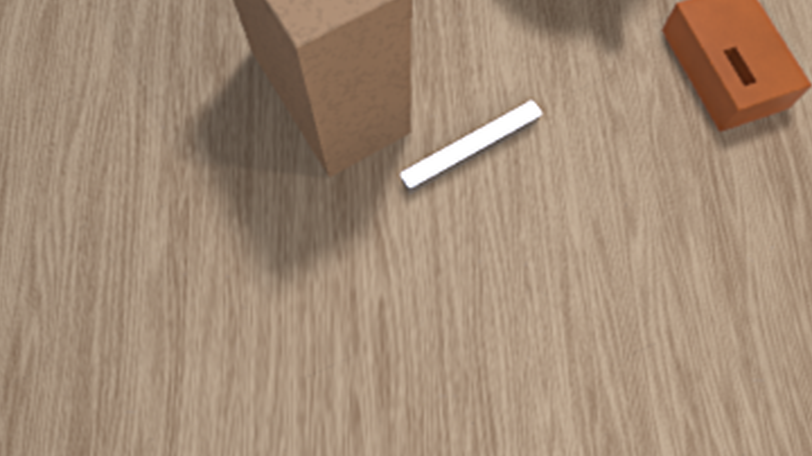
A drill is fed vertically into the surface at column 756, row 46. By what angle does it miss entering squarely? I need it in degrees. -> 0
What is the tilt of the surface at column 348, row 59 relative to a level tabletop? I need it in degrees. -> 90
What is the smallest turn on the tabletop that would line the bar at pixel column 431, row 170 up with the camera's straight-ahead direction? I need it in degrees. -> 60
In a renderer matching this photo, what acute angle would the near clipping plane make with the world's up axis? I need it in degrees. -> 71
